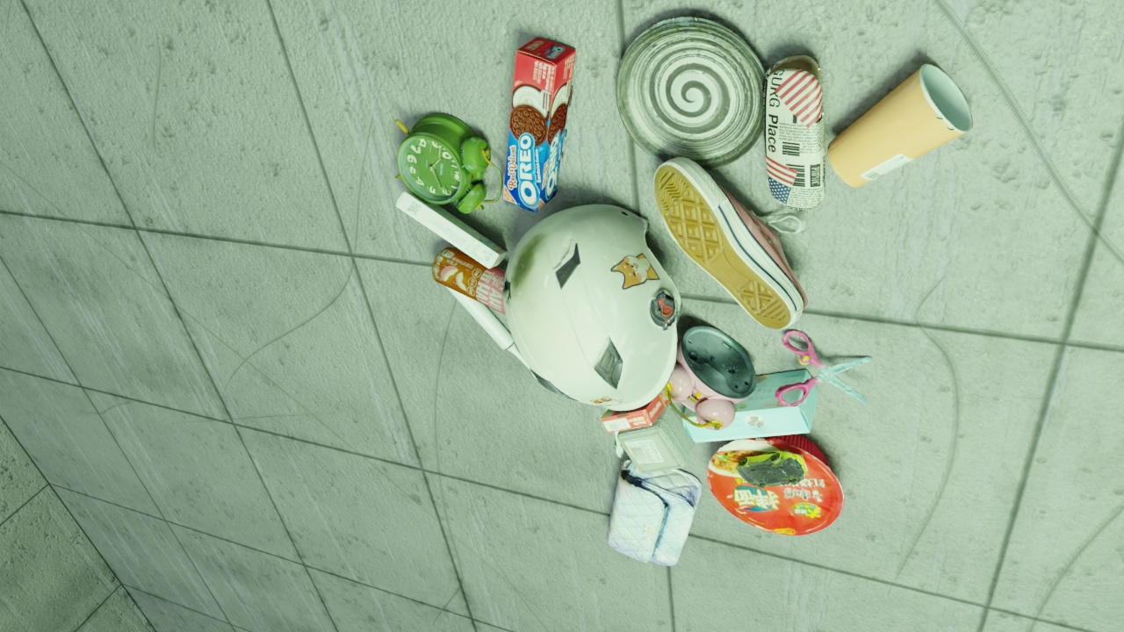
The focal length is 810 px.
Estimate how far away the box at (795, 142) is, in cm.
85.1
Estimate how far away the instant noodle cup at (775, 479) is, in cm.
117.0
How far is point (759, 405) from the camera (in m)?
1.08
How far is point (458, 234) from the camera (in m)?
1.12
